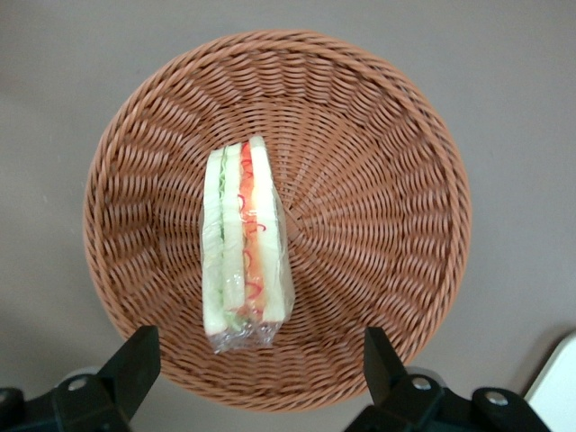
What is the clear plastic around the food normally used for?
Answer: Keeping food fresh and clean
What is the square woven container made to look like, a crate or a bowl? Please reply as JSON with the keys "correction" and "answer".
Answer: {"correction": "The woven container is round, not square.", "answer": "bowl"}
What's the camera depth reading for the basket at [378, 225]?
Answer: approx. 30 centimetres
Would the spot at pixel [409, 393] be farther from the viewpoint than the spot at pixel [544, 215]? (yes/no)
Answer: no
What's the distance to the sandwich at [243, 243] from the camera position?
Answer: approx. 22 centimetres
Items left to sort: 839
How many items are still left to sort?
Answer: There are 839 items left to sort.
Looking at this photo, what's the depth of the spot at pixel [403, 291]?
Answer: approx. 30 centimetres
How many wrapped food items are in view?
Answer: Just one
